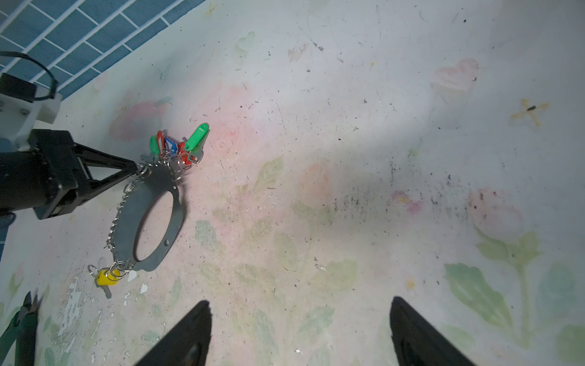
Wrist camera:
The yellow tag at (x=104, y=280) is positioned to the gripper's left.
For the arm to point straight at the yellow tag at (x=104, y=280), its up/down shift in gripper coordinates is 179 mm down.
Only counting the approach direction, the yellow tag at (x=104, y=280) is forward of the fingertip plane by 177 mm.
